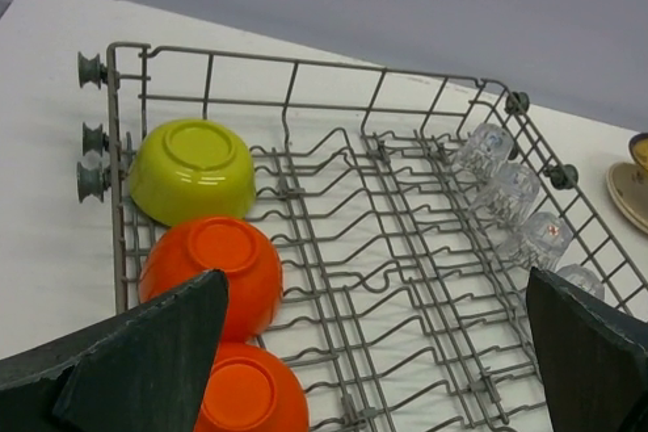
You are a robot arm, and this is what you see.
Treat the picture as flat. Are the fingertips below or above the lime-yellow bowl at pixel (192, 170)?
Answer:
below
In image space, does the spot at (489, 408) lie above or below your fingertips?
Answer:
below
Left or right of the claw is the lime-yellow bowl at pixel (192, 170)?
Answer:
left
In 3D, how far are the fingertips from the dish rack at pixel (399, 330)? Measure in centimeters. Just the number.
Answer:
32.1
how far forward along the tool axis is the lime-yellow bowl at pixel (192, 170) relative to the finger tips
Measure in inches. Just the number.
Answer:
9.2
